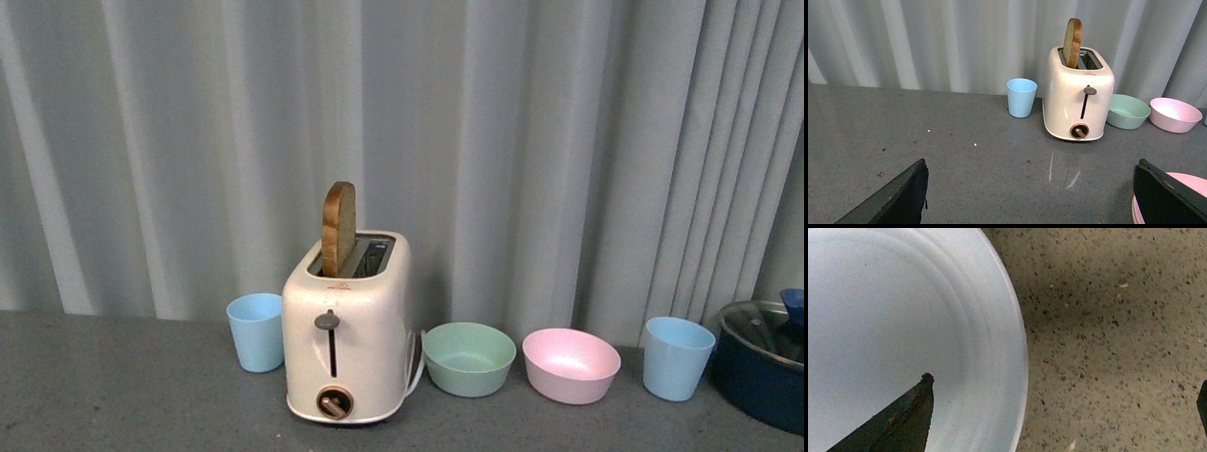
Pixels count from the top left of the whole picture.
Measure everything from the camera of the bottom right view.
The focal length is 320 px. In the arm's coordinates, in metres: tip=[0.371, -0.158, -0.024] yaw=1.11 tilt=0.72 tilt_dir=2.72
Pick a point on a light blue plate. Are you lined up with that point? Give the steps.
Light blue plate: at (875, 322)
Where the gripper would land, going straight down: (1054, 386)
Error right in the picture ≈ -0.093 m
Error up in the picture ≈ 0.031 m
Picture right, in the arm's axes = (cos(yaw), sin(yaw)) = (cos(1.11), sin(1.11)) = (0.445, 0.896)
Picture up, in the arm's axes = (-sin(yaw), cos(yaw)) = (-0.896, 0.445)
Move = error right × picture right + error up × picture up = -0.093 × (0.445, 0.896) + 0.031 × (-0.896, 0.445) = (-0.069, -0.070) m
Goal = tip + move = (0.371, -0.158) + (-0.069, -0.070) = (0.302, -0.228) m
Length of the move = √((-0.069)² + (-0.070)²) = 0.098 m
Lined up (within 0.02 m)? 0.098 ≥ 0.02, so no
